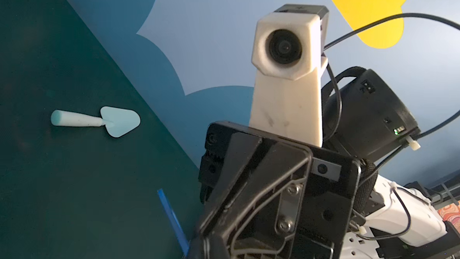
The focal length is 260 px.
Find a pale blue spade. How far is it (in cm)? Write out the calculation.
Location: (119, 120)
Endpoints: (53, 111), (137, 126)
Size in pixels = sqrt((137 - 53)**2 + (126 - 111)**2) = 85 px
True size ~ 18.0 cm
Depth = focal length * true size / size in pixels = 260 * 18.0 / 85 = 55.1 cm
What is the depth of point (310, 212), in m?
0.157
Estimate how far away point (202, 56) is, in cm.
69.4
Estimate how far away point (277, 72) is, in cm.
15.3
